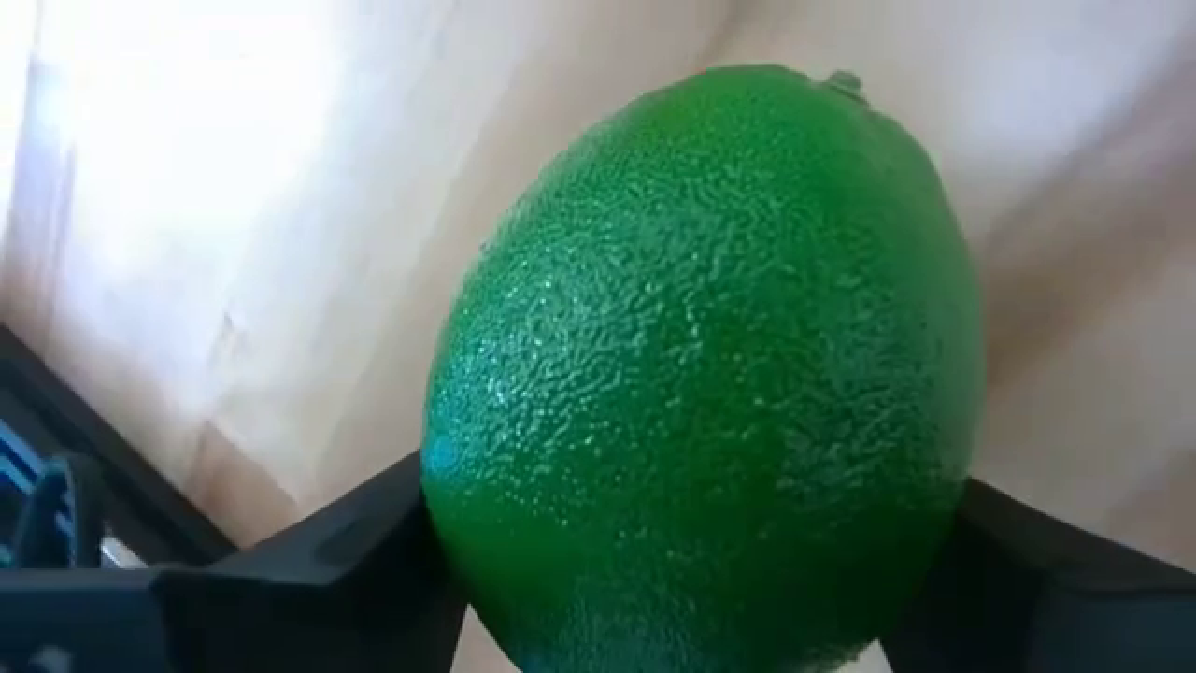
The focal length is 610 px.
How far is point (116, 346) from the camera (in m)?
0.23
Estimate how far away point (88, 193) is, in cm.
21.2
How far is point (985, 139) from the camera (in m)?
0.13
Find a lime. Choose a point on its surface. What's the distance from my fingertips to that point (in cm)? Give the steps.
Where the fingertips would meet: pixel (659, 448), depth ≈ 11.0 cm
Lime: pixel (707, 374), depth ≈ 5.8 cm
Ahead = object depth - fingertip depth = 5.8 - 11.0 = -5.2 cm
Right of the fingertips ≈ 0.0 cm
Down from the fingertips ≈ -1.6 cm
Distance = sqrt(ahead^2 + right^2 + down^2) = sqrt((-5.2)^2 + 0.0^2 + (-1.6)^2) = 5.4 cm
